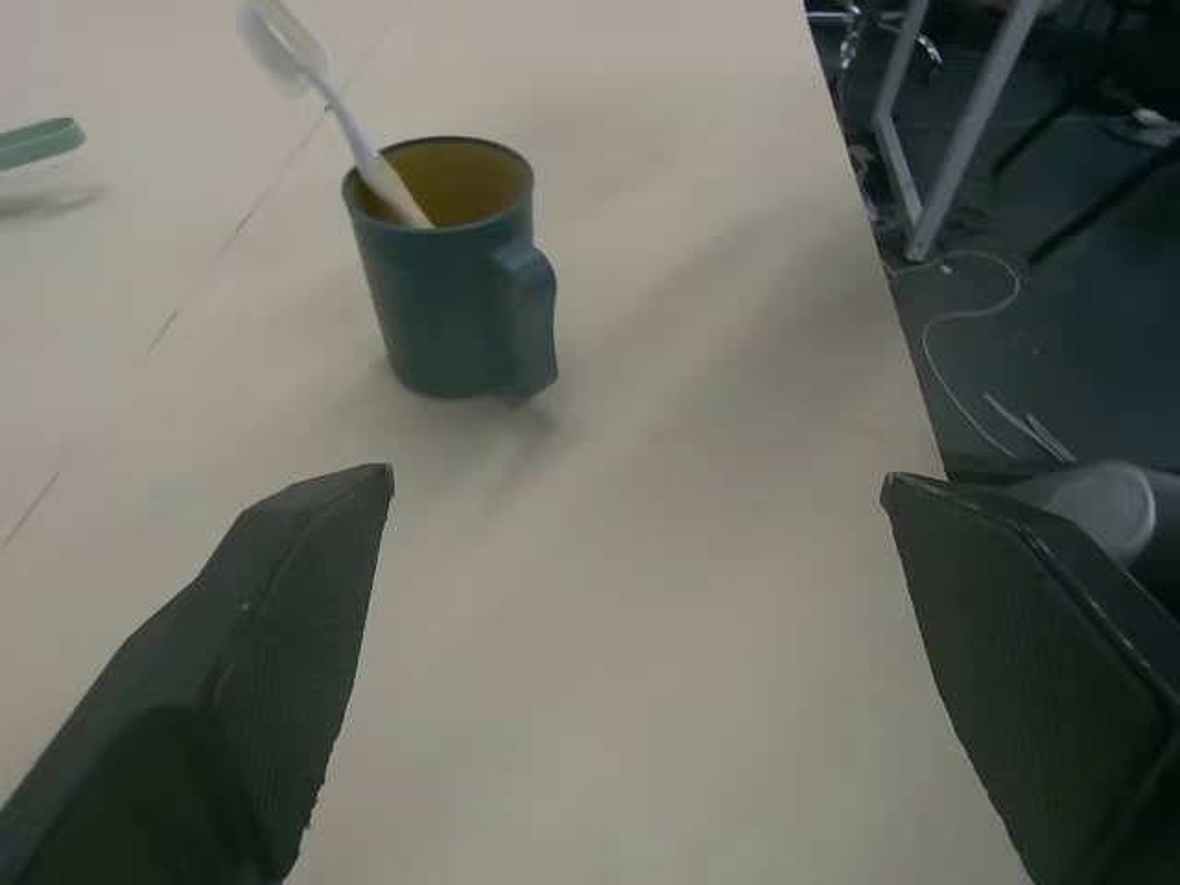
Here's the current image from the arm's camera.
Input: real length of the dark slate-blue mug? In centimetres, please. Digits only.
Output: 11.0
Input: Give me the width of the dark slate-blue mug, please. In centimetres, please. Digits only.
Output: 7.2
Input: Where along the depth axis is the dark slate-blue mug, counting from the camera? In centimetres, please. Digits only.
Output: 28.9
